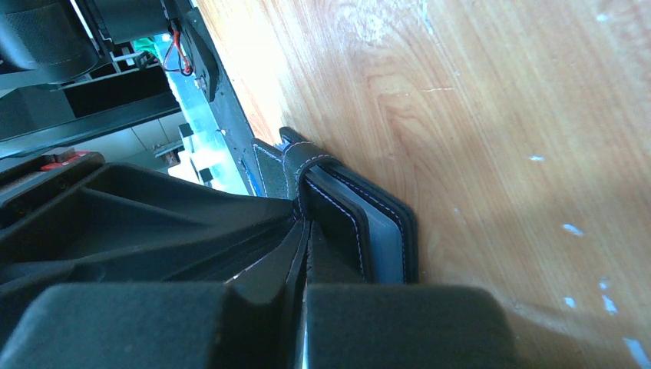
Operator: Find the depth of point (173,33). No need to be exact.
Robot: 0.31 m.
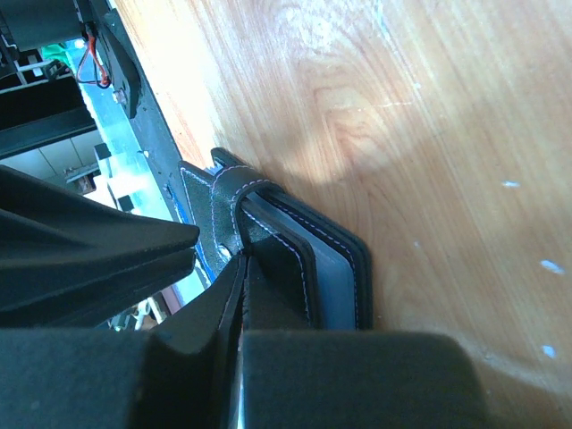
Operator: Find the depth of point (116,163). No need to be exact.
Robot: 0.68 m.
